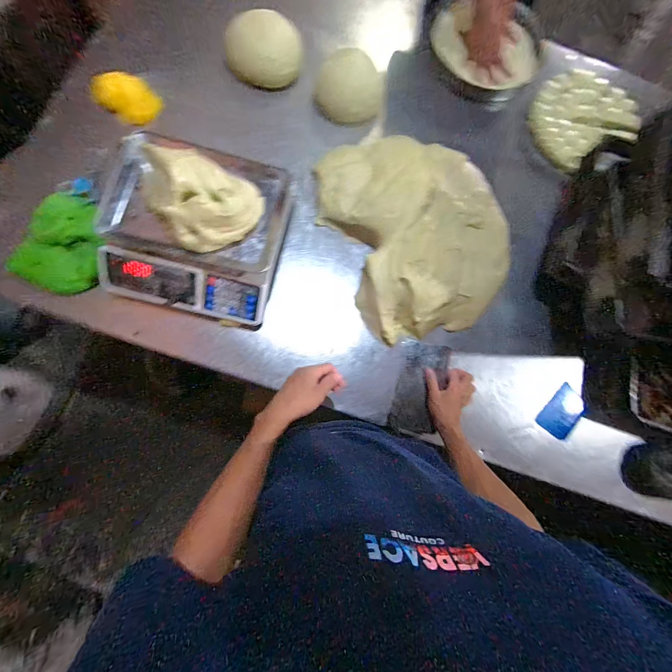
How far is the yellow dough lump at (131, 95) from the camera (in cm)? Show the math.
Endpoints: (96, 74), (156, 117)
True size ≈ 18.0 cm
Size in the image = √((156 - 96)² + (117 - 74)²) = 74 px
Focal length ≈ 310 px
Depth = focal length × true size / size in the image = 310 × 18.0 / 74 = 75.4 cm
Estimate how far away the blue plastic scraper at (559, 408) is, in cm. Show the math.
Endpoints: (578, 394), (547, 432)
True size ≈ 12.0 cm
Size in the image = √((578 - 547)² + (432 - 394)²) = 49 px
Depth = focal length × true size / size in the image = 310 × 12.0 / 49 = 75.9 cm
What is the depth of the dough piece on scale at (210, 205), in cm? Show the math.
Endpoints: (142, 147), (261, 218)
True size ≈ 26.2 cm
Size in the image = √((261 - 142)² + (218 - 147)²) = 139 px
Depth = focal length × true size / size in the image = 310 × 26.2 / 139 = 58.4 cm
